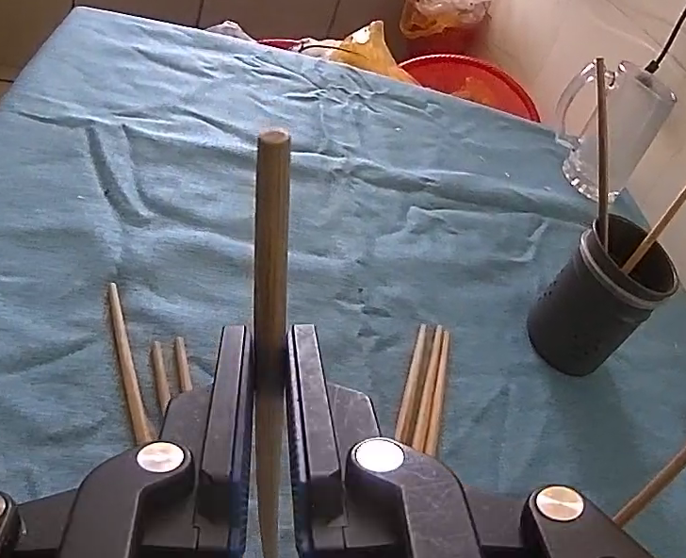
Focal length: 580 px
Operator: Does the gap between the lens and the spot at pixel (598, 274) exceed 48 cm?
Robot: nope
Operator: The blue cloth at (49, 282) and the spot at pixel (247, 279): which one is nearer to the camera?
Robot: The blue cloth at (49, 282) is closer to the camera.
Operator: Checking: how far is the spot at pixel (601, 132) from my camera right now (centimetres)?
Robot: It's about 36.1 cm away.
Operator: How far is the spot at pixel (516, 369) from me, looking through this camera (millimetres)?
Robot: 410 mm, roughly.
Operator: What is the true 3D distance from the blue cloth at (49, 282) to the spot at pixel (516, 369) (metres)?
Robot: My estimate is 0.323 m.
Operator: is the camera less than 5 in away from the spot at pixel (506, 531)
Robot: yep
